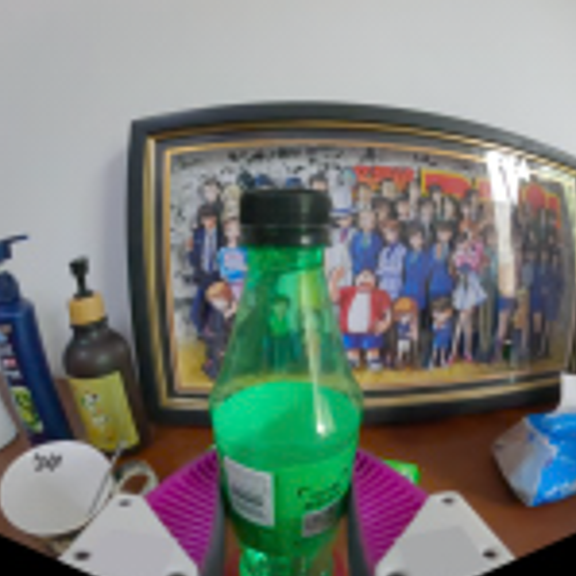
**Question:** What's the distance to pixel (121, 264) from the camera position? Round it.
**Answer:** 41 centimeters.

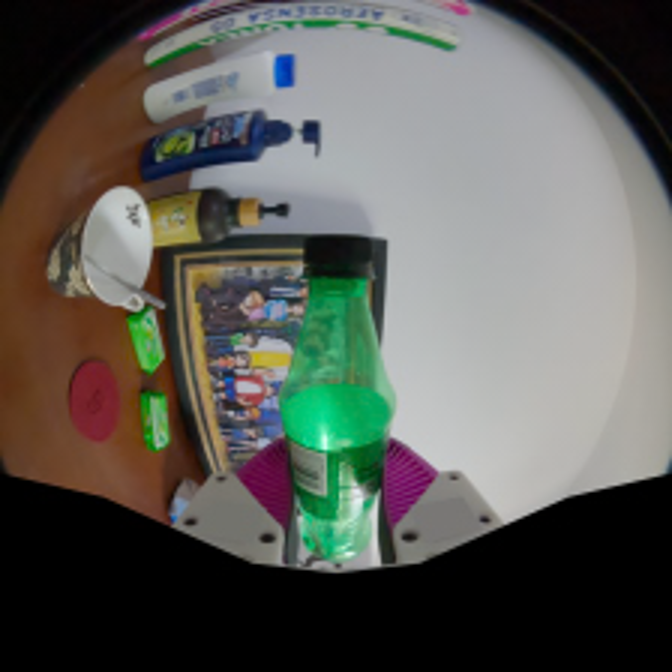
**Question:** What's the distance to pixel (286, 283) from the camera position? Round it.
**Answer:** 39 centimeters.

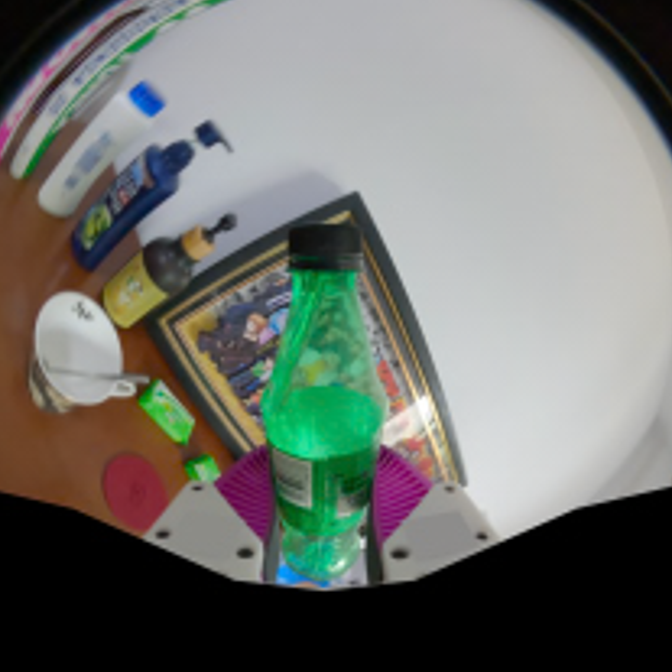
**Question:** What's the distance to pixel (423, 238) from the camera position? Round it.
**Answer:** 42 centimeters.

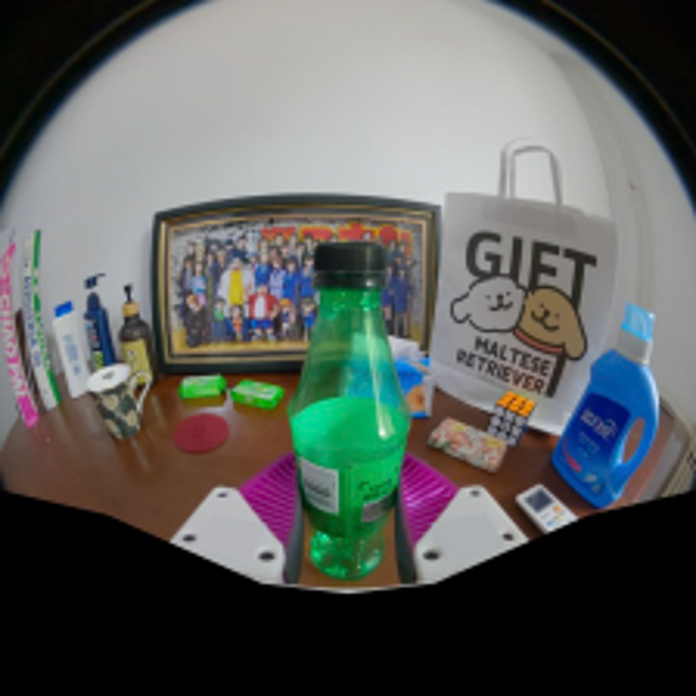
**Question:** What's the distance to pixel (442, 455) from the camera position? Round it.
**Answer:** 32 centimeters.

